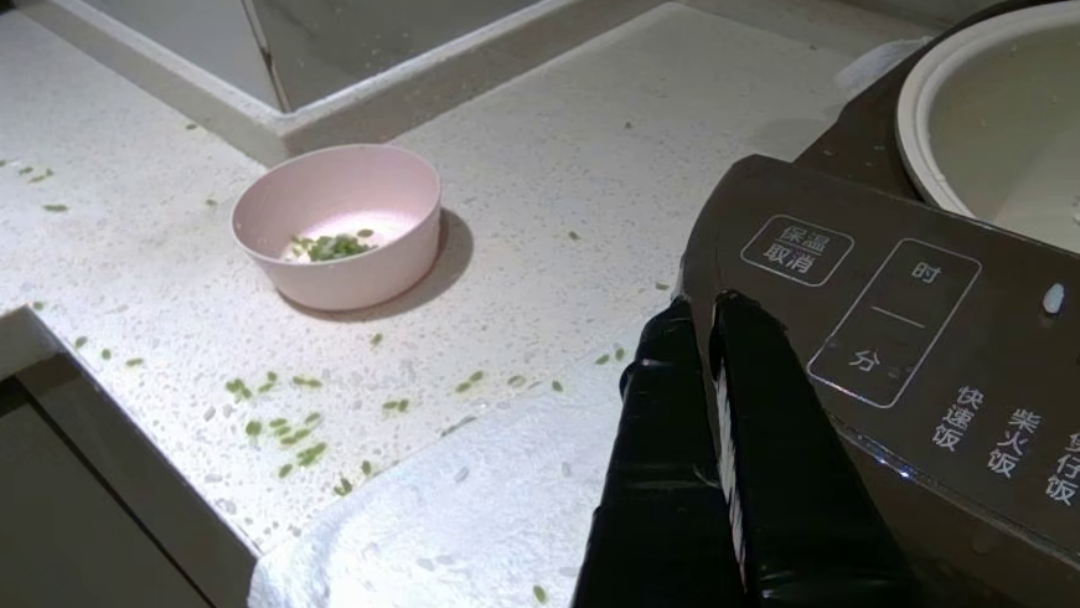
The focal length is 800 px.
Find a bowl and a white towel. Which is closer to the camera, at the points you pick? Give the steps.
Bowl: at (349, 190), depth ≈ 50.6 cm
White towel: at (398, 602), depth ≈ 32.6 cm
Depths: 32.6 < 50.6
Closer to the camera: white towel
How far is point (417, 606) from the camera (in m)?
0.32
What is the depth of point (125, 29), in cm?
62.8
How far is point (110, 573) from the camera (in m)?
0.62
